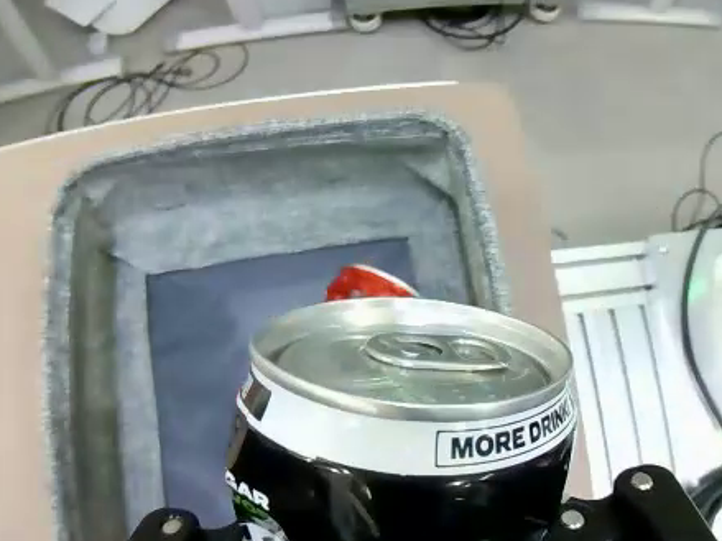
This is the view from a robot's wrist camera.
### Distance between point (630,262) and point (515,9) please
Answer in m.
Around 1.25 metres.

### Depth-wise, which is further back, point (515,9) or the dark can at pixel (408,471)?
Point (515,9) is further.

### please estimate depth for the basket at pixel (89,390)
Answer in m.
Depth: 0.29 metres.

